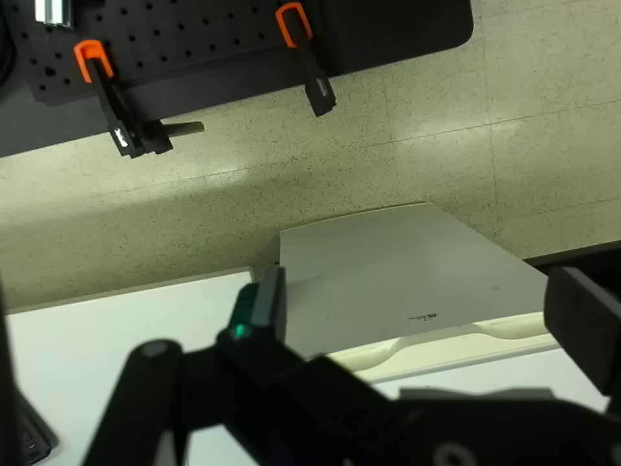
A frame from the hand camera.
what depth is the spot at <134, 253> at Around 153.5 cm.
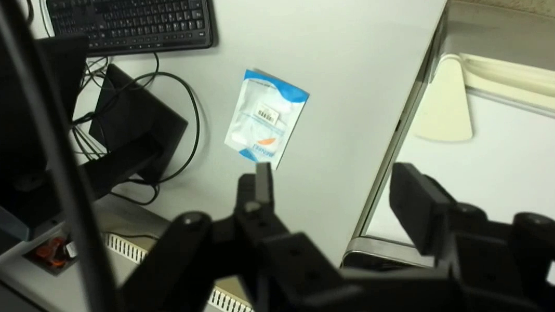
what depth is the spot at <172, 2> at Around 78.3 cm.
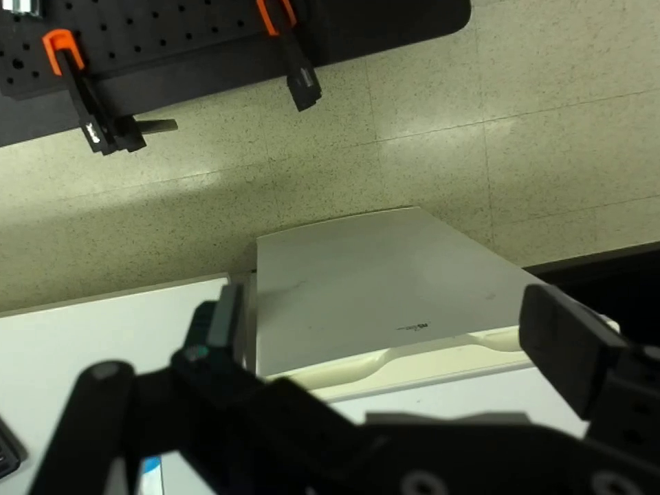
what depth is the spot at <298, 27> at Around 48.7 cm.
